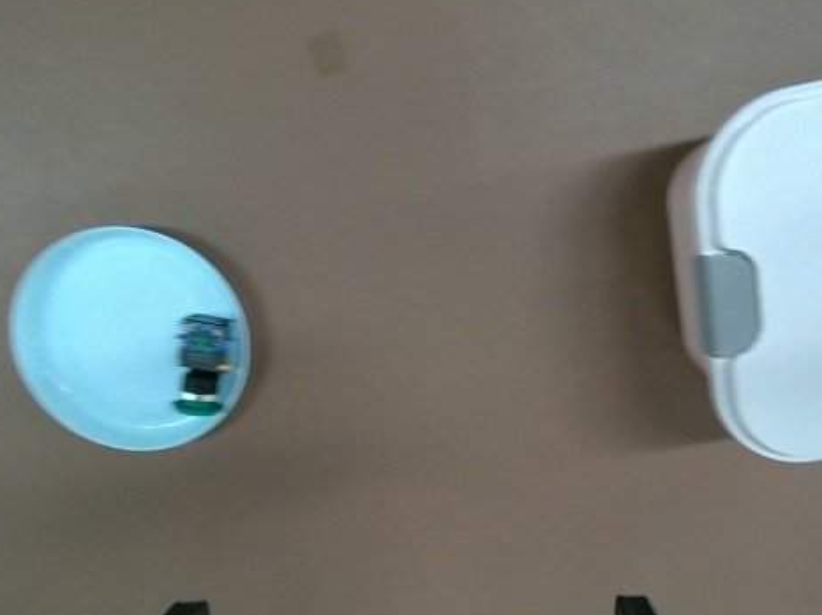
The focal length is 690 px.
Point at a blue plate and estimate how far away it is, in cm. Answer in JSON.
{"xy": [112, 346], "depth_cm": 56.1}
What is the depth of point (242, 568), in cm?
61.5
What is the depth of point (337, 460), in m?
0.594
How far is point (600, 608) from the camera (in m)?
0.638
